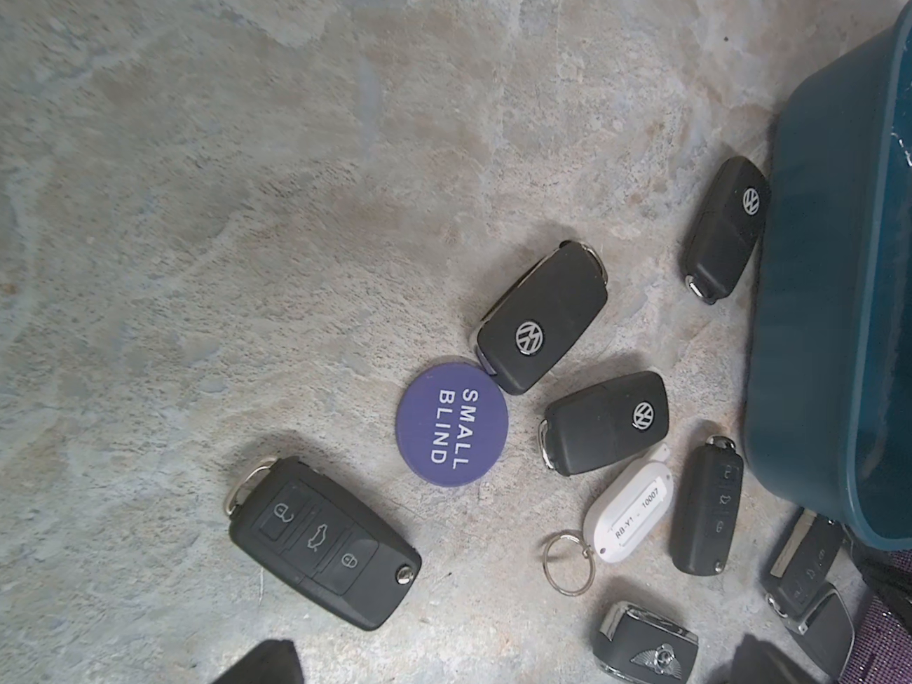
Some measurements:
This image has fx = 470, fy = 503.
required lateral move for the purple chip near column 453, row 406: left
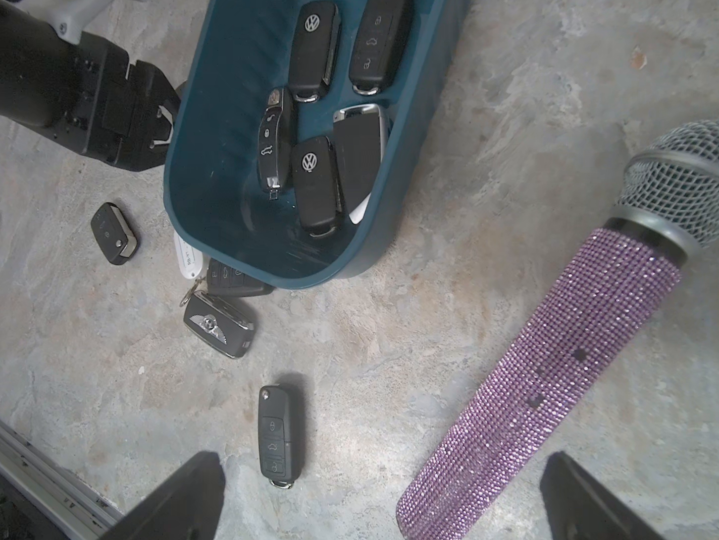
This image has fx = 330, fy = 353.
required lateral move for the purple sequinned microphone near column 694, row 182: right
